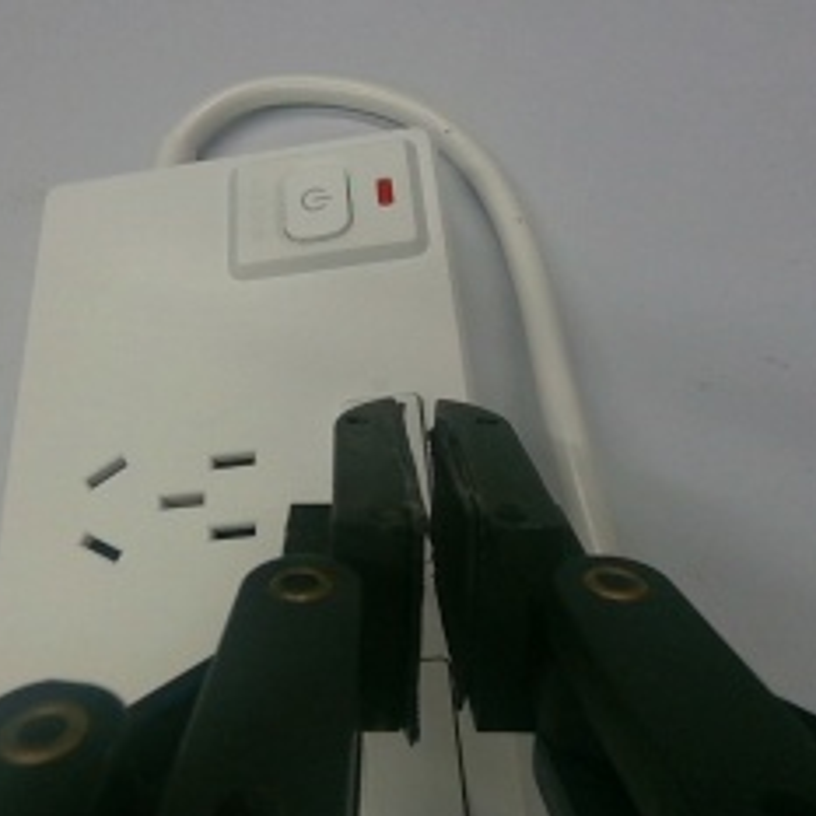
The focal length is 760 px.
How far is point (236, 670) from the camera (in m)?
0.059
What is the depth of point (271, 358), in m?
0.139
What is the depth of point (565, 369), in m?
0.140
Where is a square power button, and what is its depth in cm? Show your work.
Pixel: (327, 204)
Edge pixels: (232, 221), (422, 192)
Apparent span = √((422 − 232)² + (221 − 192)²) = 192 px
True span ≈ 3.8 cm
Distance from the camera = focal length × true span ÷ apparent span = 760 × 3.8 ÷ 192 = 15.0 cm
